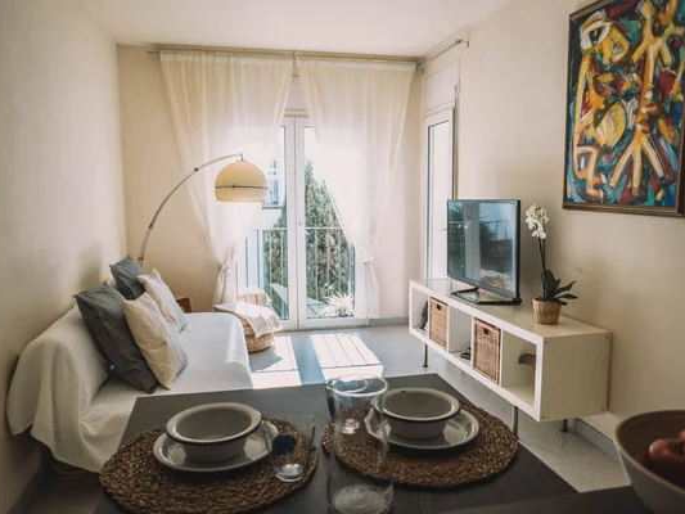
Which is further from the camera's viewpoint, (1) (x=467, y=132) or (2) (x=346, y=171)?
(2) (x=346, y=171)

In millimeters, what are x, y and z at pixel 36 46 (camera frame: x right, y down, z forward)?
(-1484, -1020, 2645)

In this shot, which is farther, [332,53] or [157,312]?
[332,53]

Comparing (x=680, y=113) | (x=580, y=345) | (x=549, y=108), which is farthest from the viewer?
(x=549, y=108)

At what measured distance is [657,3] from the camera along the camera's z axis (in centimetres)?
237

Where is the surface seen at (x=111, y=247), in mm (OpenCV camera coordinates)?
(-1783, -74, 4193)

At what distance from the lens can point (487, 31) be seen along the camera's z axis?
12.8ft

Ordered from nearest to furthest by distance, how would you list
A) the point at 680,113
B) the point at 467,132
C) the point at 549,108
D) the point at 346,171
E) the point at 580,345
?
the point at 680,113, the point at 580,345, the point at 549,108, the point at 467,132, the point at 346,171

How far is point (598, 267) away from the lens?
2.84 metres

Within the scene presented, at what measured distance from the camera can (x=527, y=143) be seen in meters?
3.44

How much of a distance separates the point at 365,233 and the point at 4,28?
348 centimetres

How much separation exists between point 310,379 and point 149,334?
5.22 feet

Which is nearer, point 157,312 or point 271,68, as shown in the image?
point 157,312

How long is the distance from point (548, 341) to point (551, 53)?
1.72m

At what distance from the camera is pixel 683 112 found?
224 cm

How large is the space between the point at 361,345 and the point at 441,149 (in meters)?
1.93

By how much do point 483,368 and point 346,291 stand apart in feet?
8.06

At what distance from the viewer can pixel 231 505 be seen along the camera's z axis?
94 centimetres

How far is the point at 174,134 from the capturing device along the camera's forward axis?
4.87m

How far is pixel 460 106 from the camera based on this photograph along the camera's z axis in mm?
4399

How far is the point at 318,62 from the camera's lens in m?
4.95

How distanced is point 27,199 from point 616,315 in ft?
9.38

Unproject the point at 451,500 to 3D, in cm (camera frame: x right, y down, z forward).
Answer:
(19, 43, 95)
